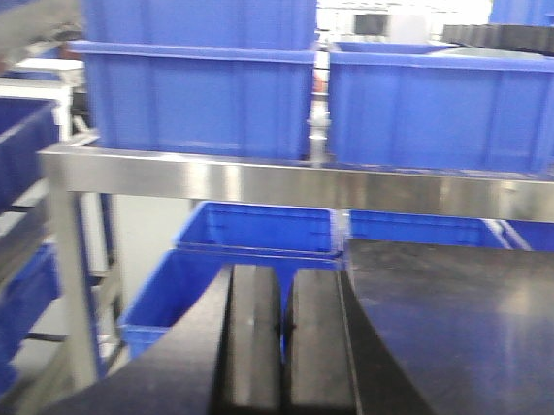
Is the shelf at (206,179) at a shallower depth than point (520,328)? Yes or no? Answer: no
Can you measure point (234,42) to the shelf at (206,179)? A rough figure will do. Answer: 20 cm
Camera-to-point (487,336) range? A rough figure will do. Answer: 50 cm
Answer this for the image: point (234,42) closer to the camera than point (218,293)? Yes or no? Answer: no
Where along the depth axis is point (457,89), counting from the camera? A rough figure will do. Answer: 67 cm
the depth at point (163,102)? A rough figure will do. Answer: 68 cm
